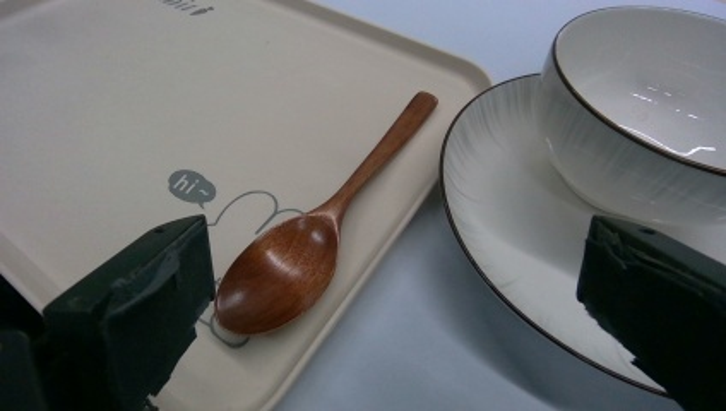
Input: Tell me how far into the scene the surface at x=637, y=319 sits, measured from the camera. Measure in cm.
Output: roughly 7.3 centimetres
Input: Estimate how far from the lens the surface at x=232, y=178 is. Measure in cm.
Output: roughly 21.3 centimetres
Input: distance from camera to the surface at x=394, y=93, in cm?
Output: roughly 25.5 centimetres
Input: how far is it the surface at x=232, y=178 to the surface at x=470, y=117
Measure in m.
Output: roughly 0.139 metres
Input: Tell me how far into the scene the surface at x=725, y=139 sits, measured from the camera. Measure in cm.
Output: roughly 17.7 centimetres
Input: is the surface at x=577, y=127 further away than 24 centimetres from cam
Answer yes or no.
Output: no
